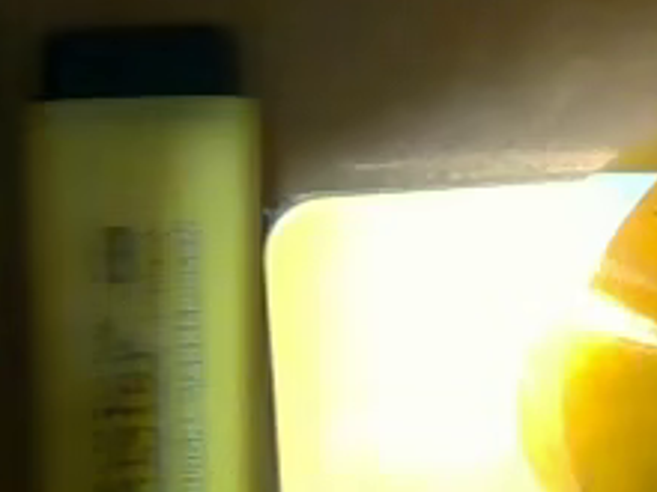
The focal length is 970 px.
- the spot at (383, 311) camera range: 10.7 centimeters
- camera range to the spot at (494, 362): 10.8 centimeters
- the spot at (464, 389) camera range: 10.8 centimeters
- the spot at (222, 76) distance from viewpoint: 10.1 centimeters
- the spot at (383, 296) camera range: 10.7 centimeters
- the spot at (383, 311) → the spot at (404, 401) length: 1.0 centimeters
